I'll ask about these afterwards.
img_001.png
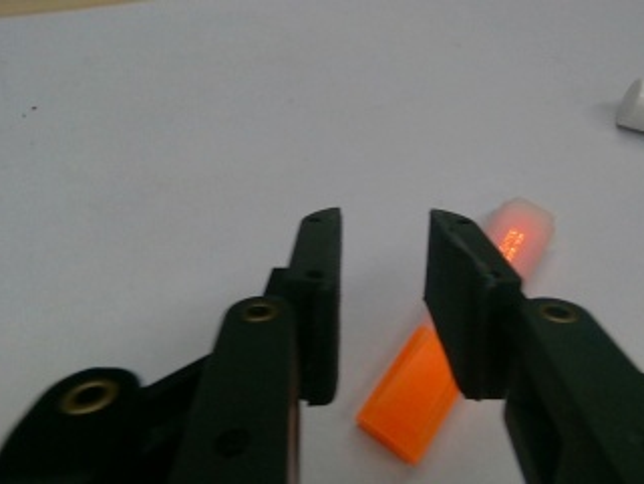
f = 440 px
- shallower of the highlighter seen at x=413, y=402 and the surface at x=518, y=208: highlighter seen at x=413, y=402
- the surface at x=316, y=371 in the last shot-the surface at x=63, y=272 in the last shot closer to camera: surface at x=316, y=371 in the last shot
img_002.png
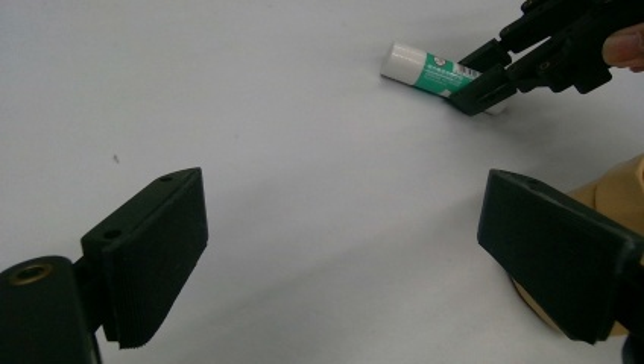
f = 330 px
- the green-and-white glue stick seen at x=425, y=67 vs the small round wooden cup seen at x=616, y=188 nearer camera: small round wooden cup
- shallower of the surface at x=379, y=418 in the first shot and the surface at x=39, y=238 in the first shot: surface at x=379, y=418 in the first shot
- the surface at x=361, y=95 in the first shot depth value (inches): 9.8
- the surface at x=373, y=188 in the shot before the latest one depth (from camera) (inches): 8.3
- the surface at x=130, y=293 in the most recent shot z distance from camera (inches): 2.6
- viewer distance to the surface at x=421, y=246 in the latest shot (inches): 7.3
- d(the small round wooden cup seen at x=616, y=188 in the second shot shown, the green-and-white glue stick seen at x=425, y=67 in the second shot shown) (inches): 5.4
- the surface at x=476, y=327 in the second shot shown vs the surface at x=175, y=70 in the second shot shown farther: surface at x=175, y=70 in the second shot shown
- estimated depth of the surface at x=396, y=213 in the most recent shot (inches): 7.6
